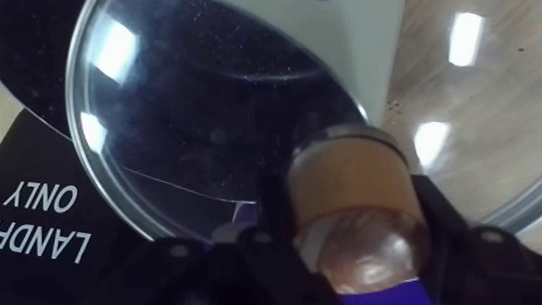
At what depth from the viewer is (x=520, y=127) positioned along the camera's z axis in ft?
0.996

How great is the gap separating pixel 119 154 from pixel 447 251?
0.124 m

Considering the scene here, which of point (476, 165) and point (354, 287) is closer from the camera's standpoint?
point (354, 287)

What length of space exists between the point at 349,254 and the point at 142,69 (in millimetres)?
96

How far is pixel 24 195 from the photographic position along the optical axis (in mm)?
378

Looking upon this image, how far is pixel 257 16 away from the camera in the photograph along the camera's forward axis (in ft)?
0.590

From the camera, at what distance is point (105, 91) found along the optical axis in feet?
0.633

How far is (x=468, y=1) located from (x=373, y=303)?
0.249 m

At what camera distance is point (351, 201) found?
140mm

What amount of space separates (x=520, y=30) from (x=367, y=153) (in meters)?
0.131

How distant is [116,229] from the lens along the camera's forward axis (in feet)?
1.085

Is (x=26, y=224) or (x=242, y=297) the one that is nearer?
(x=242, y=297)

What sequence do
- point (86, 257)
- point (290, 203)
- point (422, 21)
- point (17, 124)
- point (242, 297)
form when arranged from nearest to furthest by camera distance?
point (242, 297) → point (290, 203) → point (422, 21) → point (86, 257) → point (17, 124)

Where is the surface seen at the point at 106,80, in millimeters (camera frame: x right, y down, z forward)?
(-57, -25, 190)

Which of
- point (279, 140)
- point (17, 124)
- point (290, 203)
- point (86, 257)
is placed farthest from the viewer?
point (17, 124)

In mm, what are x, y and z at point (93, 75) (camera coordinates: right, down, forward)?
(-60, -26, 188)

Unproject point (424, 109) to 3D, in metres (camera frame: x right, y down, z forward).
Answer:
(0.084, -0.023, 0.312)

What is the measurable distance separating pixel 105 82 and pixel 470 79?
0.180 metres

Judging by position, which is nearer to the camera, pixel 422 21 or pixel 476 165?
pixel 422 21

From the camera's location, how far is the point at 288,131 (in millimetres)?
206

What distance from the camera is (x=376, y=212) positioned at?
140 mm

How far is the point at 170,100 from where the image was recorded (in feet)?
0.659
